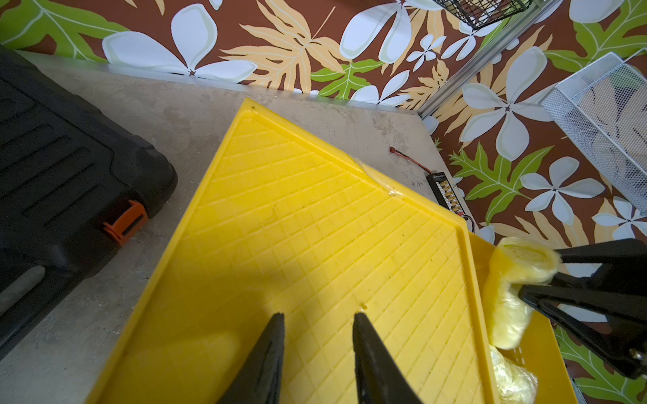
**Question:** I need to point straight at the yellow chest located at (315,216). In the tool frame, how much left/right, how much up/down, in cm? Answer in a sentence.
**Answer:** It's 0.3 cm to the left and 2.2 cm up in the gripper's frame.

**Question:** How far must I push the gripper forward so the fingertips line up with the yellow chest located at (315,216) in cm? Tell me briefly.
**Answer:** Something like 4.8 cm.

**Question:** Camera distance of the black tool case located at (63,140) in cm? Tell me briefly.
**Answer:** Around 20.7 cm.

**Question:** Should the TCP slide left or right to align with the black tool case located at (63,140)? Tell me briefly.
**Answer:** Confirmed: left.

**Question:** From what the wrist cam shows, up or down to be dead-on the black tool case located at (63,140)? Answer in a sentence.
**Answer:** Nudge it up.

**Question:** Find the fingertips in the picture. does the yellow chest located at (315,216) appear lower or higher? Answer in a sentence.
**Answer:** In the picture, the yellow chest located at (315,216) appears higher than the fingertips.

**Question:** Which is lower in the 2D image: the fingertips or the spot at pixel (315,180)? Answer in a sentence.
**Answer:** The fingertips are lower in the 2D image.

